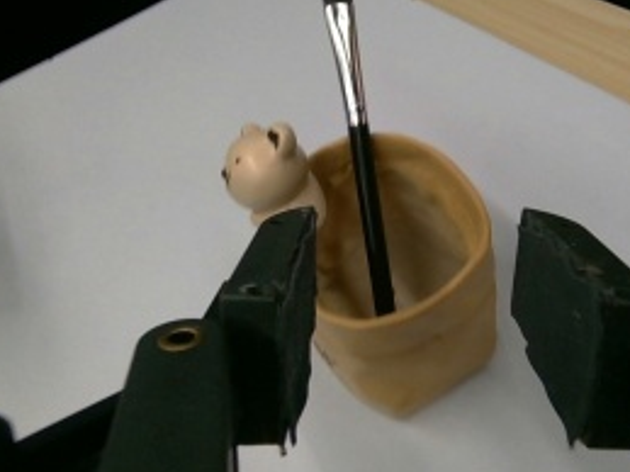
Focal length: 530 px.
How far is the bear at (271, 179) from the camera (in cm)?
15.7
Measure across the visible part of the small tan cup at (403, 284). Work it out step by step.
Actual span ≈ 9.9 cm
Edge pixels: (400, 136), (407, 414)
Span in pixels = √((407 − 400)² + (414 − 136)²) = 278 px
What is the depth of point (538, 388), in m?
0.195
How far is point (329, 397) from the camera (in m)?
0.210
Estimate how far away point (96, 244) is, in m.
0.299
